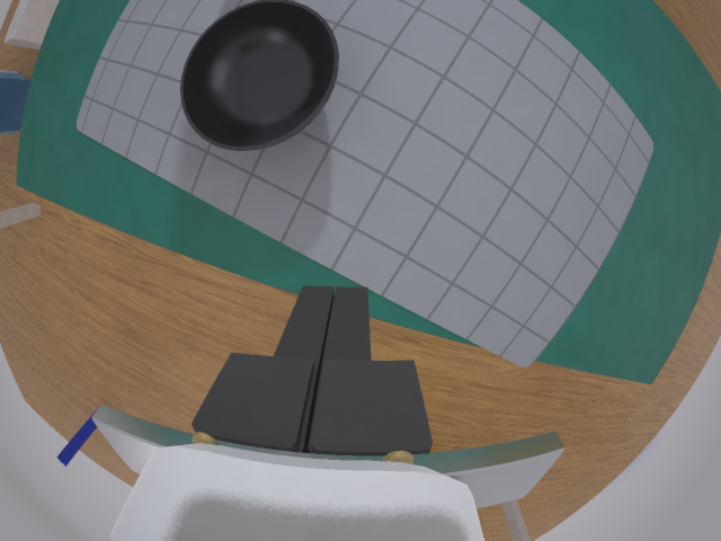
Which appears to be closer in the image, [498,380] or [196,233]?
[196,233]

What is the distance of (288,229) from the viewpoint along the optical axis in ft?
0.813

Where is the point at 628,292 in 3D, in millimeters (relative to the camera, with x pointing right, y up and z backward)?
(347, -28, -262)

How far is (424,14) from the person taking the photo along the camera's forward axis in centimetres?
18.0

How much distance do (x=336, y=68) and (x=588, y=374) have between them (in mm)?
2152

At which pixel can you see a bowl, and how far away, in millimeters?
(259,74), 199 millimeters

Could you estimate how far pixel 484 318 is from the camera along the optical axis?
0.895ft

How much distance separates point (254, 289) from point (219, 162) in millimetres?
1107

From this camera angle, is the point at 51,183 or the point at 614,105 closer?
the point at 614,105

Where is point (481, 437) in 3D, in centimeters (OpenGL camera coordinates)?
(80.0, -110.5, -158.2)

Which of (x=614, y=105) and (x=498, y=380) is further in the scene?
(x=498, y=380)

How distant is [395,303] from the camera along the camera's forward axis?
0.270 m

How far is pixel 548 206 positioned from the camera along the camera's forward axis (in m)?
0.234

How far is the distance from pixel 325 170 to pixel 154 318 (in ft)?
5.323

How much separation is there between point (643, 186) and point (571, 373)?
1728 mm

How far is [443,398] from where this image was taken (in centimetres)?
145.2

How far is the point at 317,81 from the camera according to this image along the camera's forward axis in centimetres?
19.6

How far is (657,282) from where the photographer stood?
25.7cm
